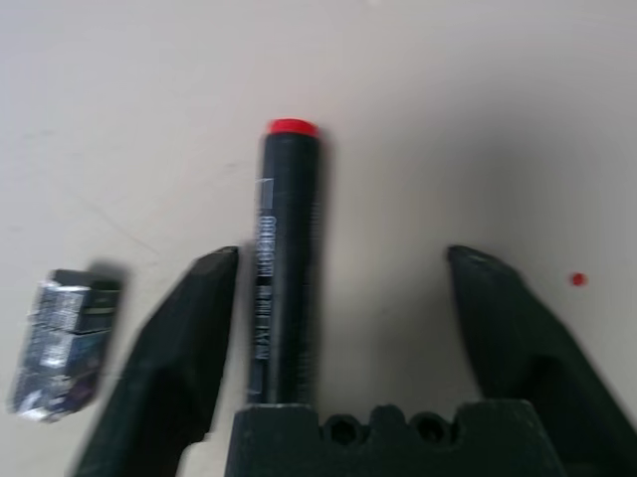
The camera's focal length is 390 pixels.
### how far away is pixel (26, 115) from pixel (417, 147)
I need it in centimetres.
In the real scene, pixel (417, 147) and pixel (26, 115) are separated by 13.2 centimetres, point to point.

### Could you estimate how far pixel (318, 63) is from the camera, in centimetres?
Pixel (318, 63) appears at a camera distance of 12.7 centimetres.

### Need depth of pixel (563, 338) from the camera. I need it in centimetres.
Pixel (563, 338) appears at a camera distance of 7.8 centimetres.

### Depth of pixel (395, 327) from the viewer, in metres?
Measured from the camera, pixel (395, 327) is 0.120 metres away.

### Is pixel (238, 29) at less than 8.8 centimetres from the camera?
no

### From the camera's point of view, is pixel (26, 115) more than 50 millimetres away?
yes

